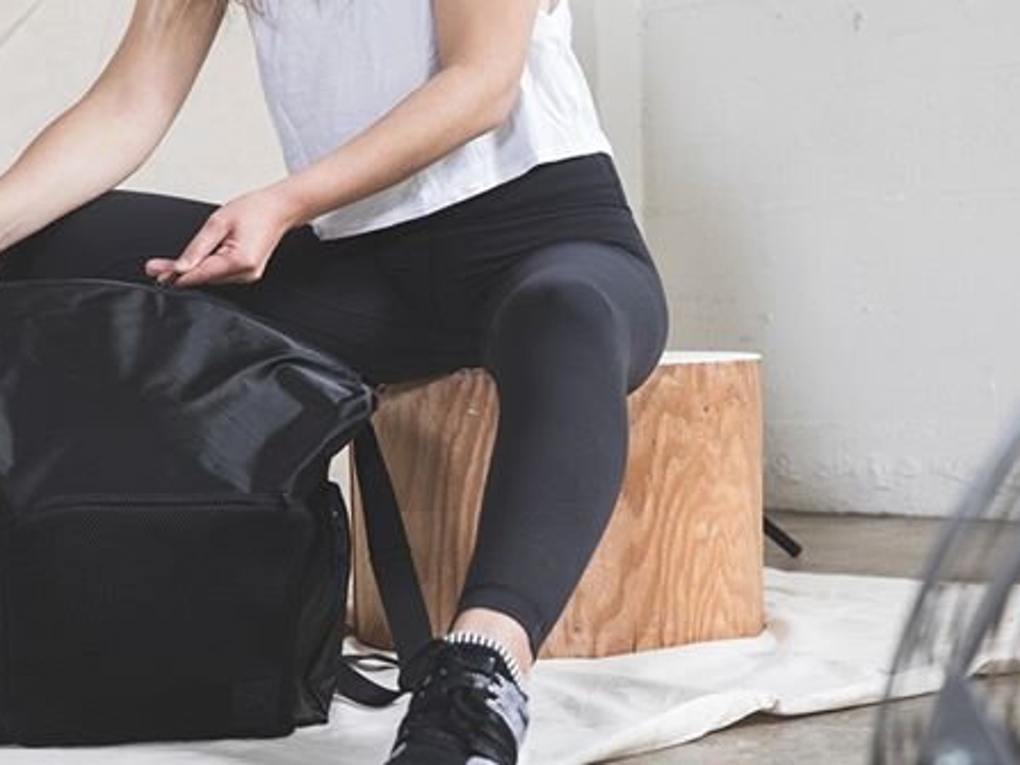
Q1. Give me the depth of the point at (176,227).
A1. Roughly 3.203 meters from the viewpoint.

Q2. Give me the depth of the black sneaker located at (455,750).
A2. Roughly 2.641 meters from the viewpoint.

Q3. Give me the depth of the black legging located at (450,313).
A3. Roughly 3.171 meters from the viewpoint.

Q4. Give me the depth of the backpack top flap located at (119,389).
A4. Roughly 2.944 meters from the viewpoint.

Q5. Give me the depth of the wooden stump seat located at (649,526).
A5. Roughly 3.444 meters from the viewpoint.

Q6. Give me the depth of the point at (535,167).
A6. Roughly 3.141 meters from the viewpoint.

